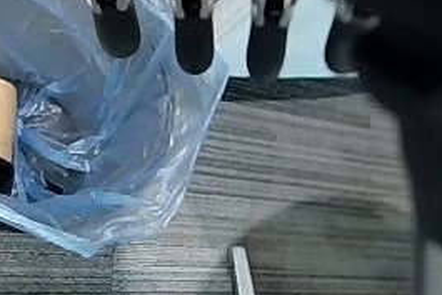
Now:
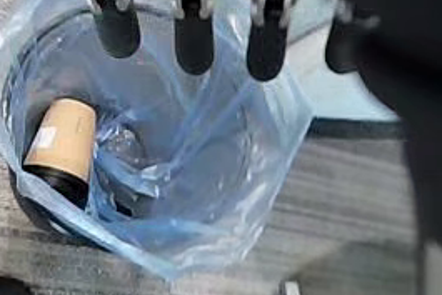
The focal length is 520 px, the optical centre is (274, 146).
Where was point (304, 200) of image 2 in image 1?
[247, 164]
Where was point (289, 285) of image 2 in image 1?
[236, 250]
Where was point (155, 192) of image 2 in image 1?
[86, 166]
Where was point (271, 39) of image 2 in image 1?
on the gripper
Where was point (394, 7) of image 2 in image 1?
on the gripper
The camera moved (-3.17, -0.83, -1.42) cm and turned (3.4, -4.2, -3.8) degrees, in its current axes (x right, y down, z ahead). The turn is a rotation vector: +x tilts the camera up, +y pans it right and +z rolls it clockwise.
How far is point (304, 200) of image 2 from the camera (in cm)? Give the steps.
Match in image 1: (247, 164)
Lens distortion: small
Without the rotation = (247, 164) rotated by (-3.4, 4.2, 3.8) degrees = (283, 194)
Disparity in x = 283 - 304 = -21 px
Pixels from centre = 283 - 274 = 9 px
Depth = (focal length · move right - pixels from centre · move ahead) / disparity = (520 · (-3.17) - 9 · (-1.42)) / (-21) = (-1648.4 - (-12.78)) / (-21) = -1635.62 / (-21) = 77.9 cm
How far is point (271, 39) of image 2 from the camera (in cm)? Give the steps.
Match in image 1: it moves with the camera, so can't triangulate
Estimated depth ≈ 16.6 cm
